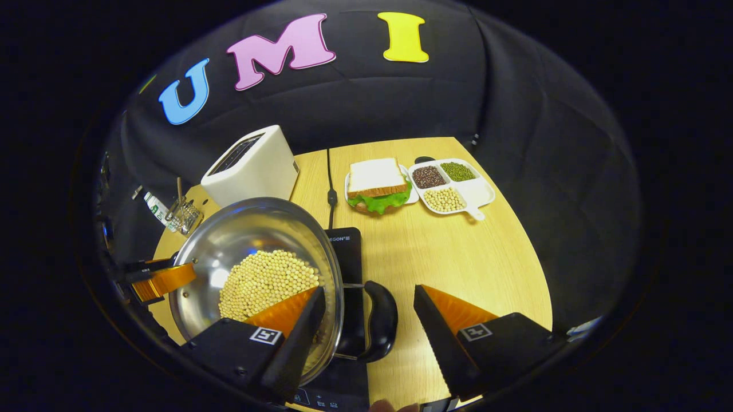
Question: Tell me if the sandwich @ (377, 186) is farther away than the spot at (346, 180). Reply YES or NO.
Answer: NO

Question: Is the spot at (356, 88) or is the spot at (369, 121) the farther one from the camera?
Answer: the spot at (369, 121)

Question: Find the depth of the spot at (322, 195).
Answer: about 0.409 meters

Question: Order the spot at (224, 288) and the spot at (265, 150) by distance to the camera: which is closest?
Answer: the spot at (224, 288)

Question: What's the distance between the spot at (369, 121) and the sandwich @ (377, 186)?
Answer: about 0.463 meters

